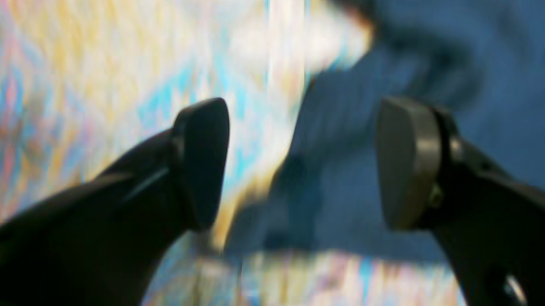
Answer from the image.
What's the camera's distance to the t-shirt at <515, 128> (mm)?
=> Looks like 233 mm.
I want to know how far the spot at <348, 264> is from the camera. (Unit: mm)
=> 242 mm, roughly.
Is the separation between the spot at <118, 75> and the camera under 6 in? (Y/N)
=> N.
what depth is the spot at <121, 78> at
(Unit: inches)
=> Approximately 9.2 in.
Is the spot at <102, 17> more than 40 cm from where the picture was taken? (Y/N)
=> N.
